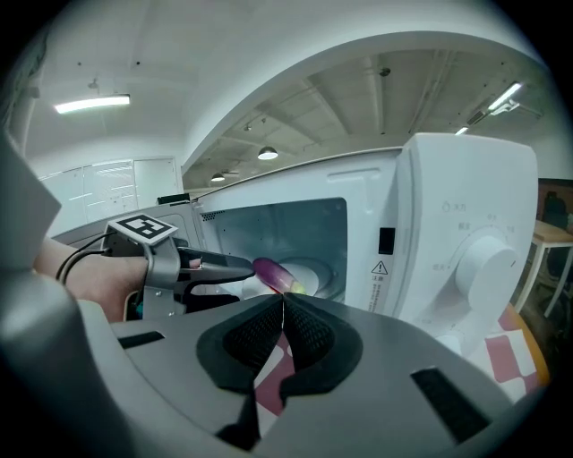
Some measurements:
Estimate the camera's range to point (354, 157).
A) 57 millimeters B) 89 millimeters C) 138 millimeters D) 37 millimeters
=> B)
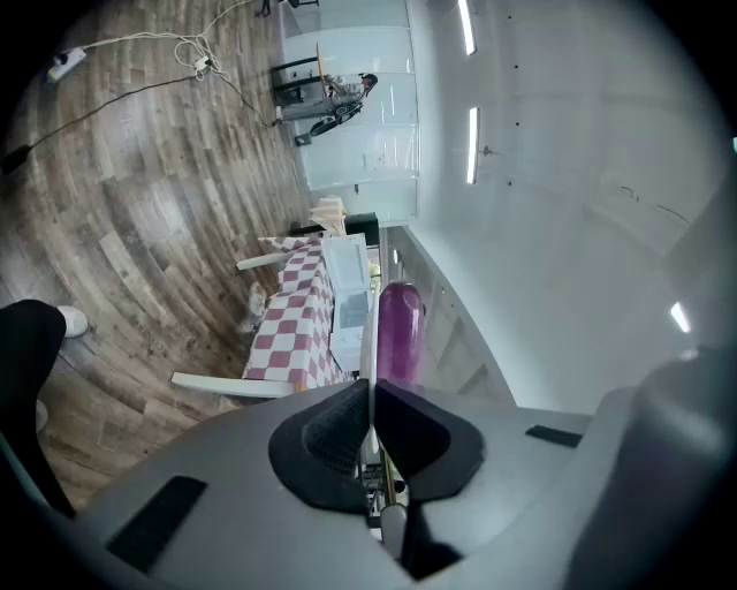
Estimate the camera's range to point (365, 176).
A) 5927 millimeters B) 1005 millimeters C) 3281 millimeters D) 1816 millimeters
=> C)
